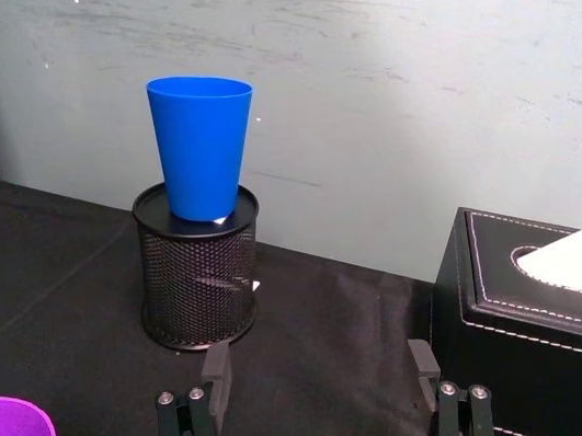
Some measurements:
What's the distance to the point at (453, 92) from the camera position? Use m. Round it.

0.56 metres

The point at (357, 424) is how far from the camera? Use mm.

265 millimetres

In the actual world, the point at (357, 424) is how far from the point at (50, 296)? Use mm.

254 millimetres

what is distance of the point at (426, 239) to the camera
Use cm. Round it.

67 centimetres

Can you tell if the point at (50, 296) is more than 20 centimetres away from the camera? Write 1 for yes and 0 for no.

1

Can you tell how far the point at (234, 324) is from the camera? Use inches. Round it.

12 inches

